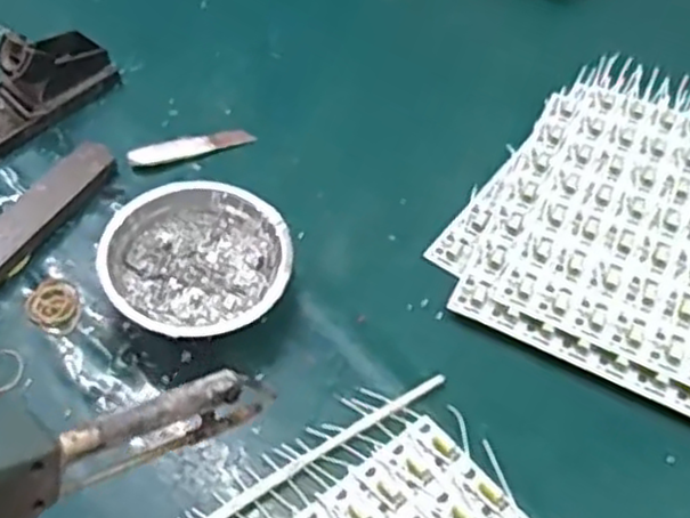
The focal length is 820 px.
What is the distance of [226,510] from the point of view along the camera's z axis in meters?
0.48

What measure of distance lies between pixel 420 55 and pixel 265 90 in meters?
0.19

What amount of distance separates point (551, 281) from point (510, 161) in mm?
124

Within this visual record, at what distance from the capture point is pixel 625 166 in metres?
0.65

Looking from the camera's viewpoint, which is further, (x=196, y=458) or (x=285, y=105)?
(x=285, y=105)

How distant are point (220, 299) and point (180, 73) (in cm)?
25.4

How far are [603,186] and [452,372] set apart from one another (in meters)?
0.19

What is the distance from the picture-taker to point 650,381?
1.816 ft

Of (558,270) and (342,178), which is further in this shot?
(342,178)

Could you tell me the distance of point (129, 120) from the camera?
2.217 ft

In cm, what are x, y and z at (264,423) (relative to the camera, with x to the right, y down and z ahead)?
(-5.2, 10.0, 52.0)

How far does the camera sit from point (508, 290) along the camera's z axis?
0.58 meters

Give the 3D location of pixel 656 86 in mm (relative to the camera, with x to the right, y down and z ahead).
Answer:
(249, -145, 715)

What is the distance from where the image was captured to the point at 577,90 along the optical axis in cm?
70.4

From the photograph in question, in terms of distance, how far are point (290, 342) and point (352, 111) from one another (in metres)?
0.23

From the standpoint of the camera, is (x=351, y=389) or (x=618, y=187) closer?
(x=351, y=389)

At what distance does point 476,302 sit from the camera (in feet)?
1.89

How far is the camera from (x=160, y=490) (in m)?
0.49

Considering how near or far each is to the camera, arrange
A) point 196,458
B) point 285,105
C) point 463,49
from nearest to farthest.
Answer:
point 196,458 → point 285,105 → point 463,49

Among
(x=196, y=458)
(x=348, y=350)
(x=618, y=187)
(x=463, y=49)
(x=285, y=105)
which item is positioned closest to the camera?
(x=196, y=458)

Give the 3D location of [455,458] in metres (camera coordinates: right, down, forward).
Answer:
(0.061, 0.114, 0.520)

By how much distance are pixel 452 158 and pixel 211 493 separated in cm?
32.5

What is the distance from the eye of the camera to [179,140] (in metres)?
0.66
